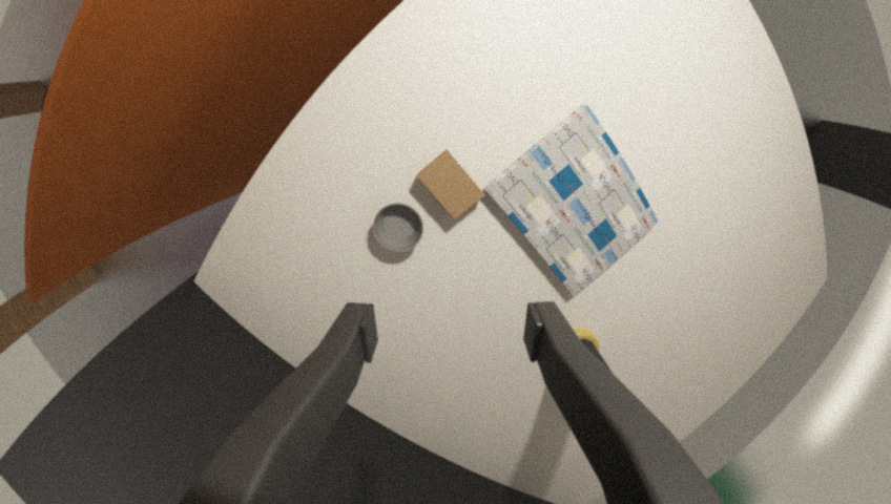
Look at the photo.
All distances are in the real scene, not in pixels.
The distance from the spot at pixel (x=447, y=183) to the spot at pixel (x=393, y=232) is 10.4 cm.
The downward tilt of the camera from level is 69 degrees.
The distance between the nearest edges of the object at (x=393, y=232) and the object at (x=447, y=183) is 2.9 cm.
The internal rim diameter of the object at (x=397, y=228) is 6.2 cm.
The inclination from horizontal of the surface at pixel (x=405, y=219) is 0 degrees.
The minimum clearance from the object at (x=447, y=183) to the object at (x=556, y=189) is 0.5 cm.
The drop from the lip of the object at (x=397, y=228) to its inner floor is 2.4 cm.
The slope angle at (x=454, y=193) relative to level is 0 degrees.
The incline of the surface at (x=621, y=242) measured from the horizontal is 0 degrees.
